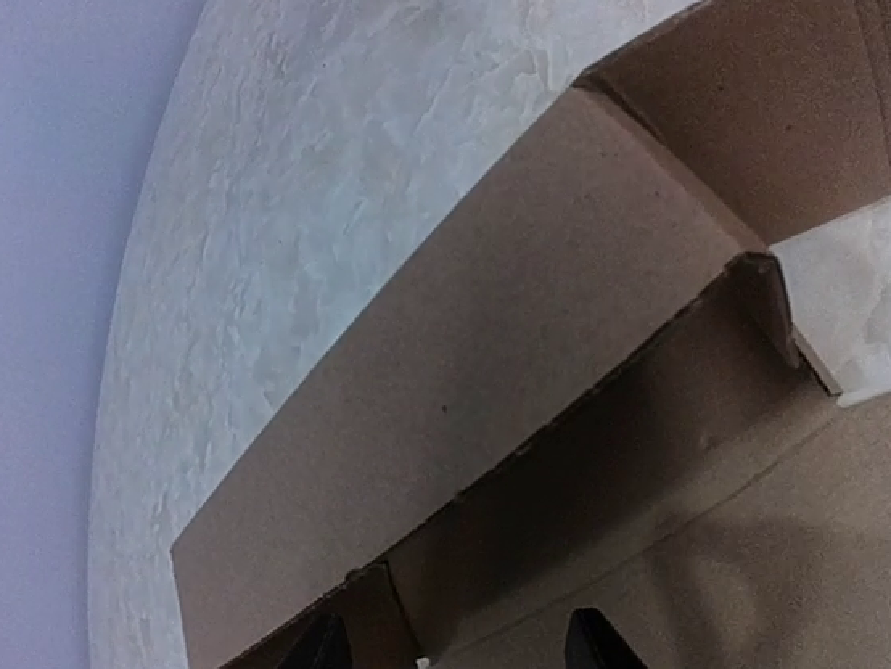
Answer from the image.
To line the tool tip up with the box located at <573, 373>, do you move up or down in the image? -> Up.
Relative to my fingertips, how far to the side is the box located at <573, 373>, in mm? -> 14 millimeters right.
